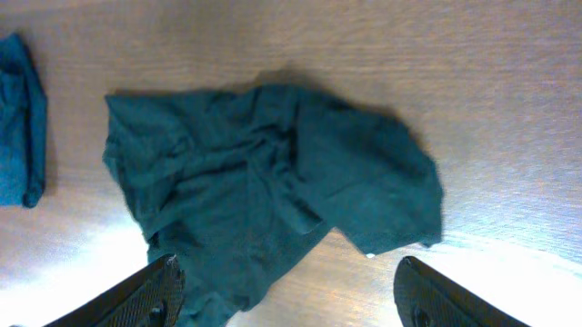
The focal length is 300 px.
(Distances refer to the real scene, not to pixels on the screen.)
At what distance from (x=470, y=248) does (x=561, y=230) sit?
72 millimetres

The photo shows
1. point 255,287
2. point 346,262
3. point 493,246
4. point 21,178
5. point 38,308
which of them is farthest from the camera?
point 38,308

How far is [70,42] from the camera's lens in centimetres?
43.8

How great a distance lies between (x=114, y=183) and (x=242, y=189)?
0.221 meters

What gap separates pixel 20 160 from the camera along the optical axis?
17.97 inches

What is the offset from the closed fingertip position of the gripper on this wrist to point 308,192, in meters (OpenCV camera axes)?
(0.022, -0.004, 0.215)

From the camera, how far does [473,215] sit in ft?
0.912

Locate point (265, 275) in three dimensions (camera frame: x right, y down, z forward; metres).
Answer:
(-0.027, 0.137, 0.357)

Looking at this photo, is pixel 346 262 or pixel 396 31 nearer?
pixel 396 31

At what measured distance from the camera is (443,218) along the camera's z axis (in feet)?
0.930

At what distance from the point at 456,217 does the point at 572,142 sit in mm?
111

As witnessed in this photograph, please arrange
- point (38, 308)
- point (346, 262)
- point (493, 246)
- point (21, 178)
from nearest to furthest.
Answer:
point (493, 246) < point (346, 262) < point (21, 178) < point (38, 308)

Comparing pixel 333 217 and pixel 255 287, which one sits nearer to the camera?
pixel 333 217

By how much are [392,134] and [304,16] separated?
155 mm

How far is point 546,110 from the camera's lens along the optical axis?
0.249 metres

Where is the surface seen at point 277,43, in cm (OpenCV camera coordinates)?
(-1.2, -13.2, 32.5)

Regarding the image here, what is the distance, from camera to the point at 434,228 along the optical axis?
0.279 metres

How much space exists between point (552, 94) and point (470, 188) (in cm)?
10.1

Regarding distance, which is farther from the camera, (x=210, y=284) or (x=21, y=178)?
(x=21, y=178)

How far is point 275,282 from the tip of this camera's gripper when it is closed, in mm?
290

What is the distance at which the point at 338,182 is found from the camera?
290 millimetres

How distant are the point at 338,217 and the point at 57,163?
47.0 centimetres

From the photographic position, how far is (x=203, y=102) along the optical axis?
366 mm

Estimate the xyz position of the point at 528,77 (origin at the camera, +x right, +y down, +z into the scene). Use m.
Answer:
(0.206, -0.073, 0.251)

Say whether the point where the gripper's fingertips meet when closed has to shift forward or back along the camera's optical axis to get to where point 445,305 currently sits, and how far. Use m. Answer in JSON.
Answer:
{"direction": "back", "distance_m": 0.028}

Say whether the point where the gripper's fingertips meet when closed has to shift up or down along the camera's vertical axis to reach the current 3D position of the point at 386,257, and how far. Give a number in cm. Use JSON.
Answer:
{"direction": "down", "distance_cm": 6.6}

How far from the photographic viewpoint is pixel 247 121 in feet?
1.128
